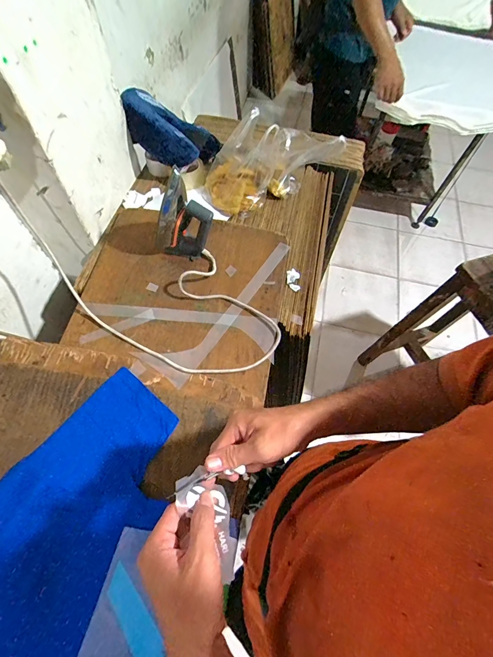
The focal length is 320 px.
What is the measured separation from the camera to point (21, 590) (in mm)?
490

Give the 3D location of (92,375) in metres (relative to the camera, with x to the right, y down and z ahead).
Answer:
(-0.312, 0.095, 0.649)

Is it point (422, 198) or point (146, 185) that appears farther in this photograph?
point (422, 198)

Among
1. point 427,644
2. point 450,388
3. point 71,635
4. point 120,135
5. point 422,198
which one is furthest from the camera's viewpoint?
point 422,198

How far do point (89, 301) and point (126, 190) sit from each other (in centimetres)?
38.3

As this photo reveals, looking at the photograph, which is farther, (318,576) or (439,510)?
(318,576)

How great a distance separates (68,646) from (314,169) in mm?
1212

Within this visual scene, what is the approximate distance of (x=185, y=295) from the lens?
73.6cm

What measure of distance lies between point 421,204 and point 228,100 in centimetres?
140.3

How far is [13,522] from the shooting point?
0.527 meters

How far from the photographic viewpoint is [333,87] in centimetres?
168.7

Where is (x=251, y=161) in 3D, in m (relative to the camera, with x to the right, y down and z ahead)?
(0.014, -0.442, 0.847)

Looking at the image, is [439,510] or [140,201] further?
[140,201]

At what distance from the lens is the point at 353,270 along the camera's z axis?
6.016 feet

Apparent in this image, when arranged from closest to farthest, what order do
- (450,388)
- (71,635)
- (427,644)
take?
1. (427,644)
2. (450,388)
3. (71,635)

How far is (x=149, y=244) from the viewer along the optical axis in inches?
31.42

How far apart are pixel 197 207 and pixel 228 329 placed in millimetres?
264

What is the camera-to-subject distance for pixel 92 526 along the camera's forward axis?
0.526 m

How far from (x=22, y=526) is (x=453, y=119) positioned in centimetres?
178.6

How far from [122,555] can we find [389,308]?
1.579m

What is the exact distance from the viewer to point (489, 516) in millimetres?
192

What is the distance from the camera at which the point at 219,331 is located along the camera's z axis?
2.312 ft

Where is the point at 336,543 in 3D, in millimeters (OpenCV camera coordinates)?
(82, 196, 292)
